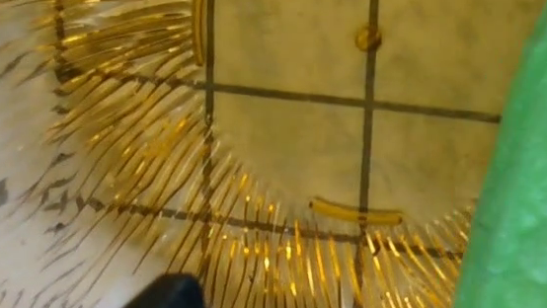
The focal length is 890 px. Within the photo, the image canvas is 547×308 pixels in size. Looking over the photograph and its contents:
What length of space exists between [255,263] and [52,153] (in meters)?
0.07

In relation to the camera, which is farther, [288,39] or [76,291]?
[76,291]

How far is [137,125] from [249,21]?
48mm

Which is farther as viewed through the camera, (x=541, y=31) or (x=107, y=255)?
(x=107, y=255)

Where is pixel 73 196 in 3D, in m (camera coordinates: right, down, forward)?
(-0.058, 0.012, 0.281)

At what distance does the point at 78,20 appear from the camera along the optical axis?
10.54 inches

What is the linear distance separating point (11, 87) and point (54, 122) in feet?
0.05

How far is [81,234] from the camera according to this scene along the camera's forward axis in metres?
0.28

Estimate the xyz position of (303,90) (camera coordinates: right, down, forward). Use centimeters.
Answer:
(0.8, -1.8, 24.9)

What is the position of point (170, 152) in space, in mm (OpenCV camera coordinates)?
(-30, -1, 269)

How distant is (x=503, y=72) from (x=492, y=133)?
0.02 metres

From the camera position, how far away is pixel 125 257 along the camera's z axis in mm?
280

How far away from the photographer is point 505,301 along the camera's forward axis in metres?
0.19

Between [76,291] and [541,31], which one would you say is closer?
[541,31]

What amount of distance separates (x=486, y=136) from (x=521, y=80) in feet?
0.16

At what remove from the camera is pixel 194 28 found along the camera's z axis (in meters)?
0.26

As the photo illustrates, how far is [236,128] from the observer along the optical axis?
10.21 inches

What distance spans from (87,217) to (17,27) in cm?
5.9

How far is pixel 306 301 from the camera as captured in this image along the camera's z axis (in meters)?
0.26

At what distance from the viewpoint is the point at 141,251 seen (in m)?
0.28

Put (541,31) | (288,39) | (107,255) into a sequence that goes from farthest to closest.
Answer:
1. (107,255)
2. (288,39)
3. (541,31)

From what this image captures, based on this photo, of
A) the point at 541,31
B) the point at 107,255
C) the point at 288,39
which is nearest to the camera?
the point at 541,31

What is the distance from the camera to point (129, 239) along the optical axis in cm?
27.8
